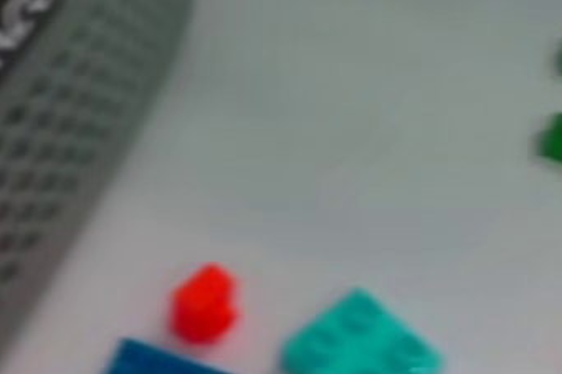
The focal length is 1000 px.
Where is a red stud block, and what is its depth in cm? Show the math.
Position in the image: (204, 315)
Edges: (203, 267), (203, 343)
Size in the image = 343 - 267 = 76 px
Real size ≈ 2.0 cm
Distance = focal length × real size / size in the image = 1000 × 2.0 / 76 = 26.3 cm
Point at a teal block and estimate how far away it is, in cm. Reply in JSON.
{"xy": [357, 358], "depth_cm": 26.5}
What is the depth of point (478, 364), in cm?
27.9
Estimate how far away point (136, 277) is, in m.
0.287
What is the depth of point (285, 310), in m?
0.285
